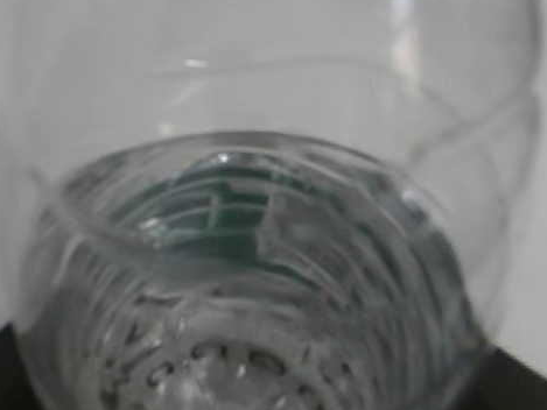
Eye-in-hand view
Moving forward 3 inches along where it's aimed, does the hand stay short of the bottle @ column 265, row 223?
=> no
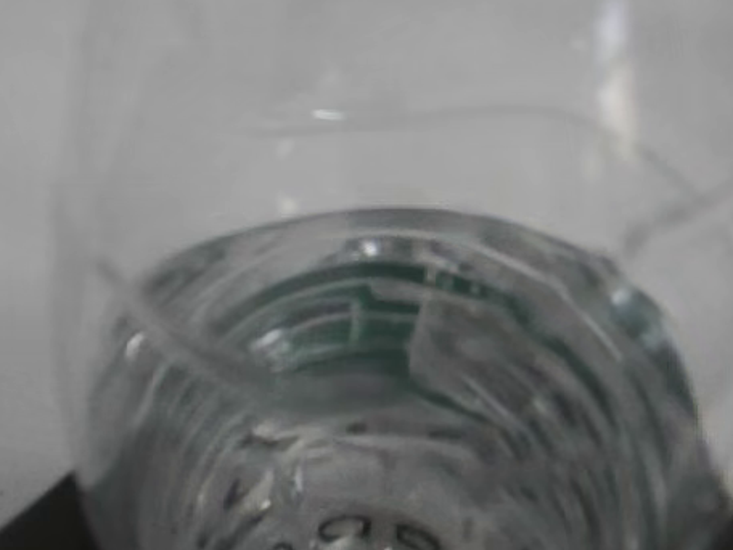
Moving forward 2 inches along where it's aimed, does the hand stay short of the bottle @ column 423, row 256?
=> yes
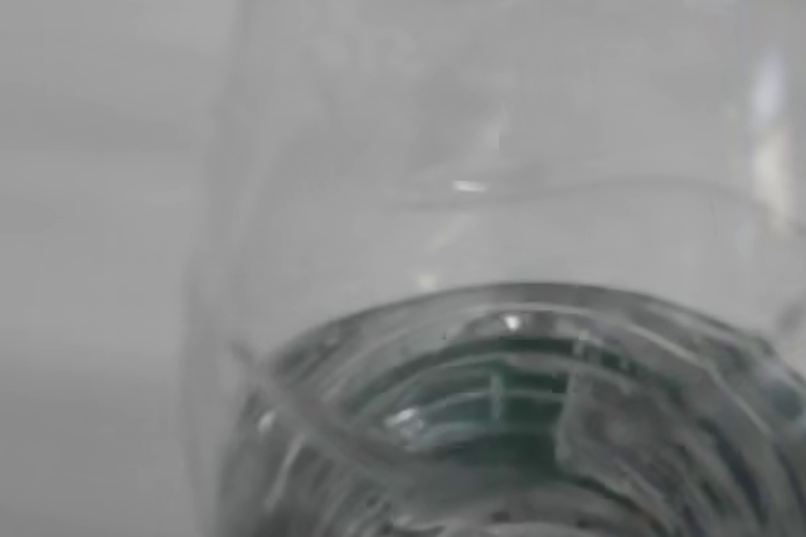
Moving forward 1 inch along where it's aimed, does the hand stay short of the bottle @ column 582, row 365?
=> yes
